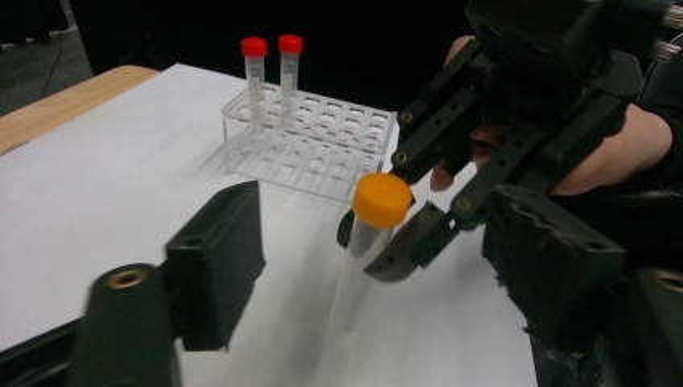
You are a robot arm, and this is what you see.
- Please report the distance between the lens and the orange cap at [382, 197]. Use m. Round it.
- Roughly 0.13 metres from the viewpoint.
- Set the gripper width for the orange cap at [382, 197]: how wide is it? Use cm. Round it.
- Around 2 centimetres across.
